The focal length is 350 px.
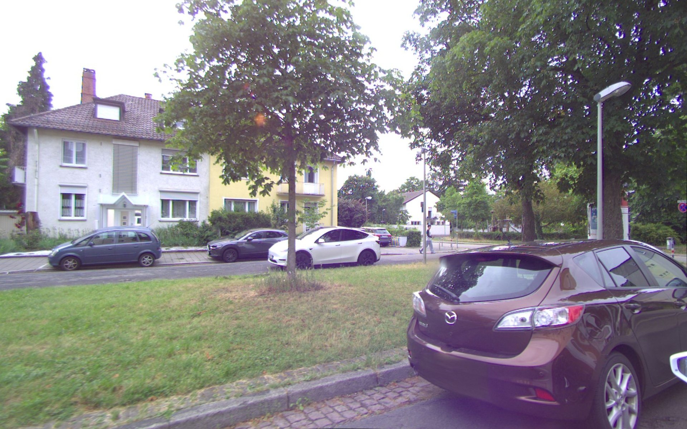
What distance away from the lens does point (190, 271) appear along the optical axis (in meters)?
12.5

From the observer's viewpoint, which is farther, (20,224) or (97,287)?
(20,224)

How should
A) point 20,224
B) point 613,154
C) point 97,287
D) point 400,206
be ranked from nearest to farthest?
point 97,287 → point 613,154 → point 20,224 → point 400,206

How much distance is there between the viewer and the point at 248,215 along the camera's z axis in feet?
69.6

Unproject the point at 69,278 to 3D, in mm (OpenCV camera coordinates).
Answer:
(-8563, 1827, 10918)

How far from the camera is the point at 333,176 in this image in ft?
94.8

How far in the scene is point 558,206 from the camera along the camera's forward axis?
31.1 m

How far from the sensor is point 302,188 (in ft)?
90.5

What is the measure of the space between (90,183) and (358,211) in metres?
23.1

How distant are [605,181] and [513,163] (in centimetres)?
287

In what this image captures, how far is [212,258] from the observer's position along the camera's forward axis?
1739cm

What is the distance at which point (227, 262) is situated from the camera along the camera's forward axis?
15.9 m

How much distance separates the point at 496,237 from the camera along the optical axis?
40.8 meters

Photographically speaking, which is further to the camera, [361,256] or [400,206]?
[400,206]

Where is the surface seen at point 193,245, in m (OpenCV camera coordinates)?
(-9.16, 1.65, 21.10)

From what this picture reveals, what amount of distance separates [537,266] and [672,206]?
2756 cm

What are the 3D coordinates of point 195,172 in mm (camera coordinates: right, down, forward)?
(-10119, -2878, 23741)

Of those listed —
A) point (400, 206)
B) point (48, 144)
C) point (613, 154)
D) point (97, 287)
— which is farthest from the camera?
point (400, 206)

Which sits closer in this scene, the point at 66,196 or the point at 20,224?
the point at 20,224

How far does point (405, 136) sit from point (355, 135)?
1.26 metres

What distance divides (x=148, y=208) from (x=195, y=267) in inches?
447

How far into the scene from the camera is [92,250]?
14.3 meters

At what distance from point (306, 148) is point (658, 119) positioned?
34.5 feet
